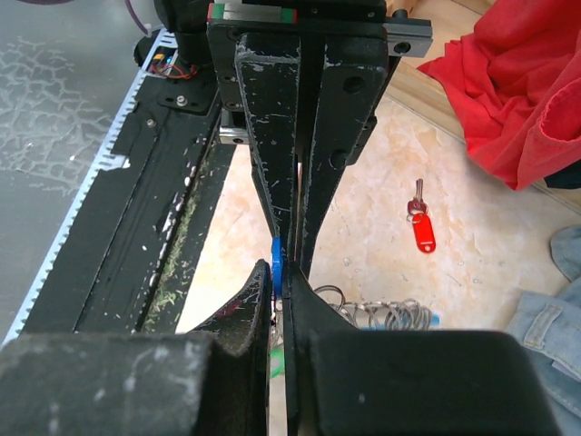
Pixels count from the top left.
The depth of the point at (235, 316) is 9 cm.
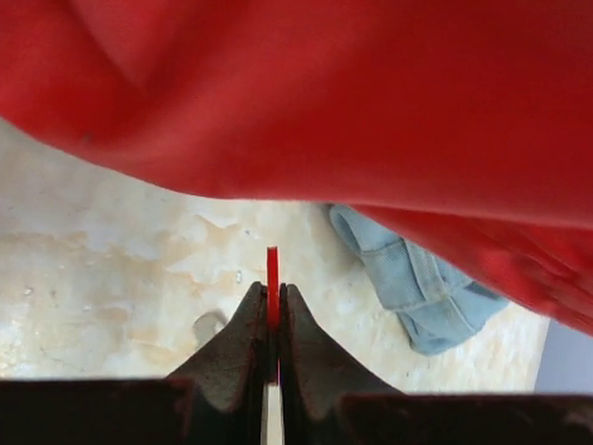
The depth of the point at (27, 27) is 12 cm.
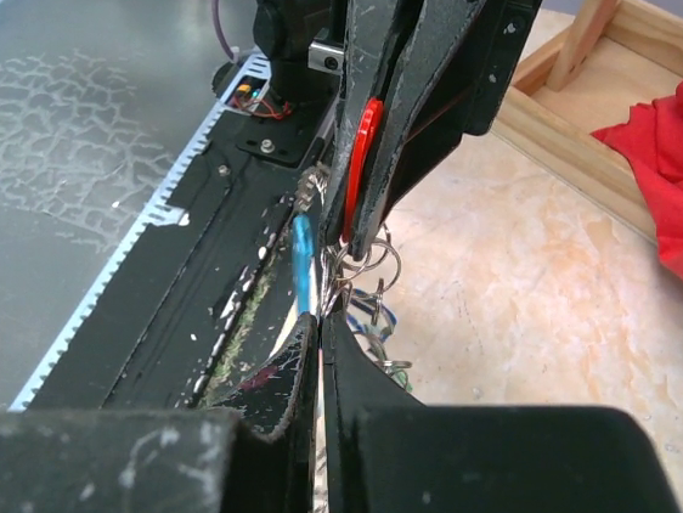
The depth of the point at (543, 234) is 44 cm.
